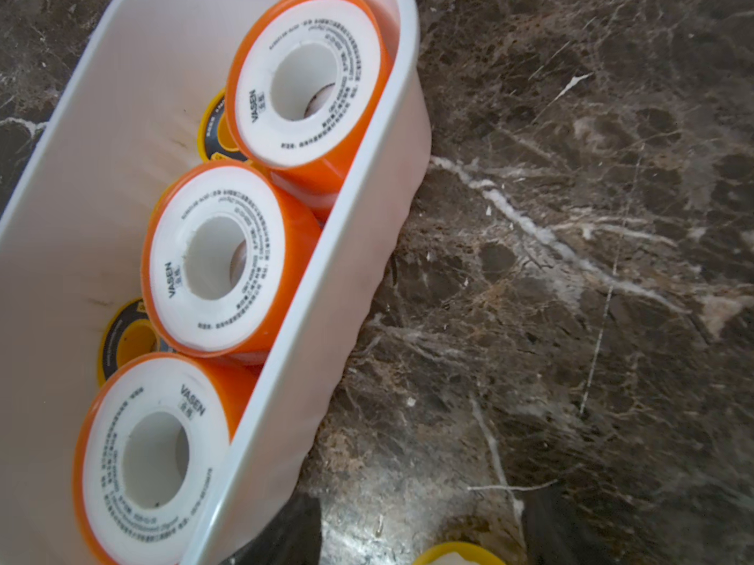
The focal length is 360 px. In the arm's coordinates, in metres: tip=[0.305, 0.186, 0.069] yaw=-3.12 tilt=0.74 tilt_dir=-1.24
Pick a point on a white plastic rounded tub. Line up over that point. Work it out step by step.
White plastic rounded tub: at (14, 380)
Spot straight below the gripper: (461, 467)
Gap right in the image ≈ -0.206 m
Gap up in the image ≈ 0.031 m
Image right, in the arm's axes = (cos(yaw), sin(yaw)) = (cos(-3.12), sin(-3.12)) = (-1.000, -0.022)
Image up, in the arm's axes = (-sin(yaw), cos(yaw)) = (0.022, -1.000)
Move = gap right × image right + gap up × image up = -0.206 × (-1.000, -0.022) + 0.031 × (0.022, -1.000) = (0.207, -0.026) m
Goal = tip + move = (0.305, 0.186) + (0.207, -0.026) = (0.512, 0.160) m
Distance to move = √(0.207² + (-0.026)²) = 0.209 m
Lined up already (within 0.02 m)? 0.209 ≥ 0.02, so no
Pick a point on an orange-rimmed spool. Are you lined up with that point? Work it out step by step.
Orange-rimmed spool: at (168, 407)
Spot straight below the gripper: (461, 467)
Gap right in the image ≈ -0.101 m
Gap up in the image ≈ 0.022 m
Image right, in the arm's axes = (cos(yaw), sin(yaw)) = (cos(-3.12), sin(-3.12)) = (-1.000, -0.022)
Image up, in the arm's axes = (-sin(yaw), cos(yaw)) = (0.022, -1.000)
Move = gap right × image right + gap up × image up = -0.101 × (-1.000, -0.022) + 0.022 × (0.022, -1.000) = (0.101, -0.020) m
Goal = tip + move = (0.305, 0.186) + (0.101, -0.020) = (0.406, 0.166) m
Distance to move = √(0.101² + (-0.020)²) = 0.103 m
Lined up (within 0.02 m)? 0.103 ≥ 0.02, so no
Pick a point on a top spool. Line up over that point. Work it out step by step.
Top spool: at (311, 68)
Spot straight below the gripper: (461, 467)
Gap right in the image ≈ -0.052 m
Gap up in the image ≈ 0.150 m
Image right, in the arm's axes = (cos(yaw), sin(yaw)) = (cos(-3.12), sin(-3.12)) = (-1.000, -0.022)
Image up, in the arm's axes = (-sin(yaw), cos(yaw)) = (0.022, -1.000)
Move = gap right × image right + gap up × image up = -0.052 × (-1.000, -0.022) + 0.150 × (0.022, -1.000) = (0.055, -0.149) m
Goal = tip + move = (0.305, 0.186) + (0.055, -0.149) = (0.360, 0.037) m
Distance to move = √(0.055² + (-0.149)²) = 0.159 m
Lined up already (within 0.02 m)? 0.159 ≥ 0.02, so no
